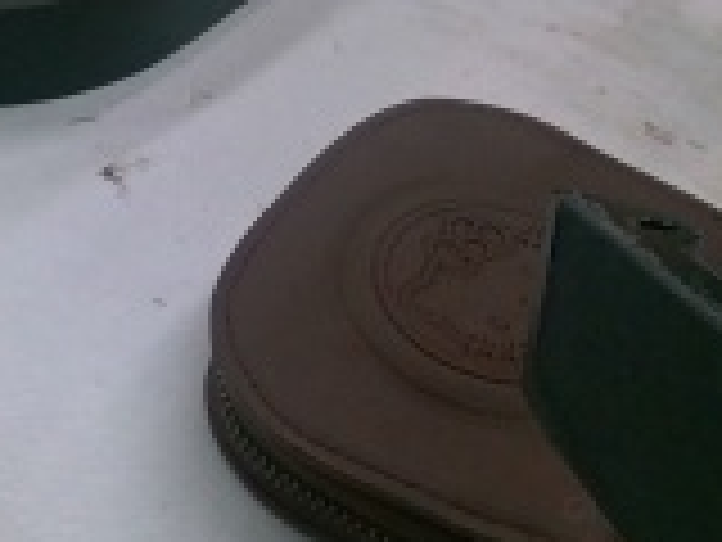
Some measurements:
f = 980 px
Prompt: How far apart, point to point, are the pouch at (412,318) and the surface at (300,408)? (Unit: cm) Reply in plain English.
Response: Estimated: 3.0 centimetres.

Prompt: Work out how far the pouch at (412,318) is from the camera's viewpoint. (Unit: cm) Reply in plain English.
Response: Roughly 18.4 centimetres.

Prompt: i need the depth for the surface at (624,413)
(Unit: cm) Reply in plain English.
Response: Looks like 9.9 centimetres.

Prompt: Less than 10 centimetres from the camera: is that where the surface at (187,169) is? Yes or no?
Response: No

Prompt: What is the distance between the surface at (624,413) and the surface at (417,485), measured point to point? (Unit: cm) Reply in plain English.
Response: Estimated: 6.7 centimetres.

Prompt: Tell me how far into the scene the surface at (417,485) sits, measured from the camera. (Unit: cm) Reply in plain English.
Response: It's roughly 16.1 centimetres from the lens.

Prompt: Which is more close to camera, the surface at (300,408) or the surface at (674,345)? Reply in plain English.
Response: That would be the surface at (674,345).

